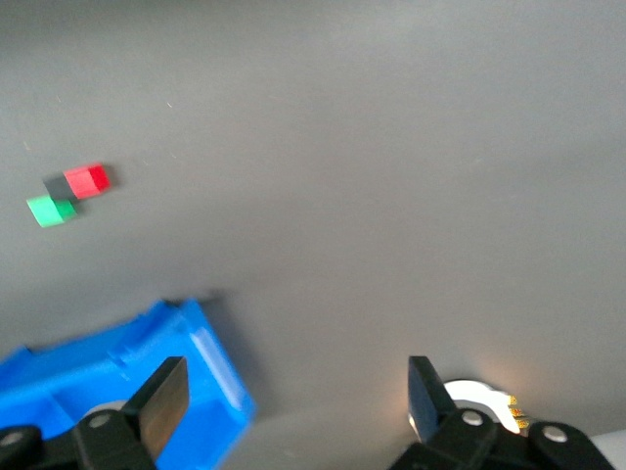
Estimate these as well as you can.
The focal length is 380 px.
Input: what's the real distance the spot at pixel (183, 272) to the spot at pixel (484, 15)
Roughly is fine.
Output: 58 cm
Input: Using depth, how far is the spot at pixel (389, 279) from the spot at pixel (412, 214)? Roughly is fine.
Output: 12 cm
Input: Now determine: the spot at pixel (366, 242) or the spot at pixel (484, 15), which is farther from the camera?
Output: The spot at pixel (366, 242)
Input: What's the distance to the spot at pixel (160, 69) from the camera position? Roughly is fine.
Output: 51 cm
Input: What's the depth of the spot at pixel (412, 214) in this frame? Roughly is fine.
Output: 60 cm
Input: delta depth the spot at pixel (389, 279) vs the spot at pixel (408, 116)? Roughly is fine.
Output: 10 cm
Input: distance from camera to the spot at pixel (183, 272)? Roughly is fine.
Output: 63 cm
